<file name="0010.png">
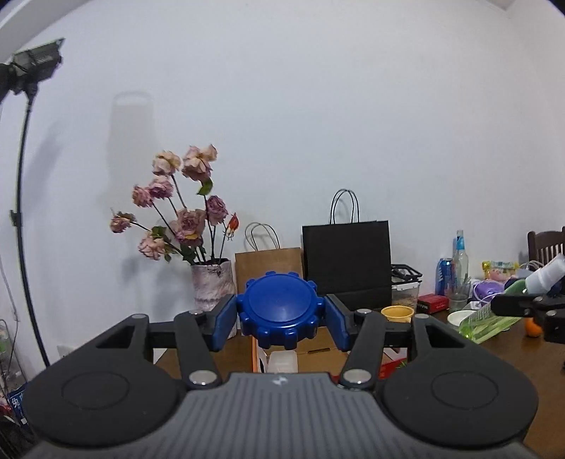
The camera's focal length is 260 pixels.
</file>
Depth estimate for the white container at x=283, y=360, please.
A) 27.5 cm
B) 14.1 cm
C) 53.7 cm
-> C
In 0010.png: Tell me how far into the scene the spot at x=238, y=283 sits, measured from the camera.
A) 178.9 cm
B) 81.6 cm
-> B
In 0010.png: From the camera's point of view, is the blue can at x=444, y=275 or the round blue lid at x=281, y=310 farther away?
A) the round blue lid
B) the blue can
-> B
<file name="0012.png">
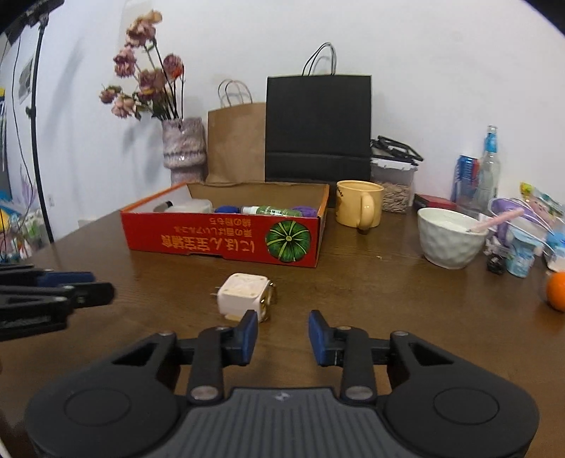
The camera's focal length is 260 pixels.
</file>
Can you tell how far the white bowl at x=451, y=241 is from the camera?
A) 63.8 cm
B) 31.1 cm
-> B
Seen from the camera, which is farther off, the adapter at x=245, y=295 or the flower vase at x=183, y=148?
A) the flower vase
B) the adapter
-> A
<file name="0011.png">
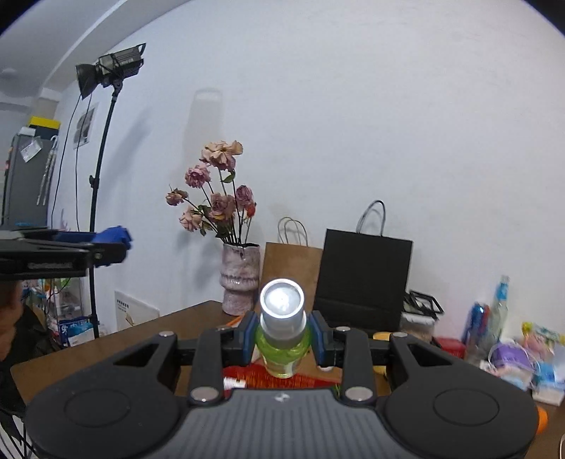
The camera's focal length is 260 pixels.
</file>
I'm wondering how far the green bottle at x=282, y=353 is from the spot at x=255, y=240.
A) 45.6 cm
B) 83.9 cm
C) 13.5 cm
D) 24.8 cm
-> B
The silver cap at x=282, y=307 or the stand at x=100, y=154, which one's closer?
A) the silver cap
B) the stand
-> A
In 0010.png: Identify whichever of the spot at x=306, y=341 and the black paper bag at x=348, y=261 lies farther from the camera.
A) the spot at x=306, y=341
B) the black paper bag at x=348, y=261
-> B
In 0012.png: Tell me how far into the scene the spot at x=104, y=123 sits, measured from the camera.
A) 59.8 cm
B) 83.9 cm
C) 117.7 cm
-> B
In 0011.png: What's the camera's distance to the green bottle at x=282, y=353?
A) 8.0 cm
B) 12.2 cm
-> B
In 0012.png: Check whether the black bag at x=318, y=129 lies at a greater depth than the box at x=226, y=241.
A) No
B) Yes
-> B
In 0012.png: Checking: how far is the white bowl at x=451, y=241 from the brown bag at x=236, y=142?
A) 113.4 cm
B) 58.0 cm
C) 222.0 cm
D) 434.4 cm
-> B
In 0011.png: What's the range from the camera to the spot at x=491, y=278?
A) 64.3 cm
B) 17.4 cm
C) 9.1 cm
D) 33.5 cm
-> A
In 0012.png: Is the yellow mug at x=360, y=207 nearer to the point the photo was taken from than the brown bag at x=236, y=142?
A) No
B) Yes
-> B
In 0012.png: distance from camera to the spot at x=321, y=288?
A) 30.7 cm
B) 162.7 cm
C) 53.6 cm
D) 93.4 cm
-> A
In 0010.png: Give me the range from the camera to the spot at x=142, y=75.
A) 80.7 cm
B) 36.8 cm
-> A
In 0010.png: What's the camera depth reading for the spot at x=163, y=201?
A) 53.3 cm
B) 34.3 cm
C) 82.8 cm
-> C
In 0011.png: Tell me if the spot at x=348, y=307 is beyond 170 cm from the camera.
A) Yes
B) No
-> B
